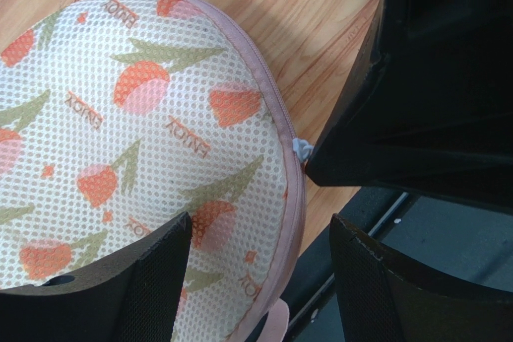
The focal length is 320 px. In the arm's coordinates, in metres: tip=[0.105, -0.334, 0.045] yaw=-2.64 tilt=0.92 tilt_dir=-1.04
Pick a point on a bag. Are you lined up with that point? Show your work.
Bag: at (118, 128)
Spot straight below the gripper: (259, 222)
Error right in the image ≈ -0.066 m
Error up in the image ≈ 0.043 m
Image right, in the arm's axes = (cos(yaw), sin(yaw)) = (cos(-2.64), sin(-2.64)) = (-0.877, -0.481)
Image up, in the arm's axes = (-sin(yaw), cos(yaw)) = (0.481, -0.877)
Move = error right × image right + error up × image up = -0.066 × (-0.877, -0.481) + 0.043 × (0.481, -0.877) = (0.079, -0.006) m
Target = tip + move = (0.105, -0.334) + (0.079, -0.006) = (0.184, -0.340) m
Distance to move = √(0.079² + (-0.006)²) = 0.079 m
Lined up (within 0.02 m)? 0.079 ≥ 0.02, so no
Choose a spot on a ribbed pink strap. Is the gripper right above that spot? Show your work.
Ribbed pink strap: at (268, 341)
Spot straight below the gripper: (259, 222)
Error right in the image ≈ 0.004 m
Error up in the image ≈ -0.071 m
Image right, in the arm's axes = (cos(yaw), sin(yaw)) = (cos(-2.64), sin(-2.64)) = (-0.877, -0.481)
Image up, in the arm's axes = (-sin(yaw), cos(yaw)) = (0.481, -0.877)
Move = error right × image right + error up × image up = 0.004 × (-0.877, -0.481) + (-0.071) × (0.481, -0.877) = (-0.038, 0.060) m
Target = tip + move = (0.105, -0.334) + (-0.038, 0.060) = (0.067, -0.274) m
Distance to move = √((-0.038)² + 0.060²) = 0.071 m
Lined up (within 0.02 m)? 0.071 ≥ 0.02, so no
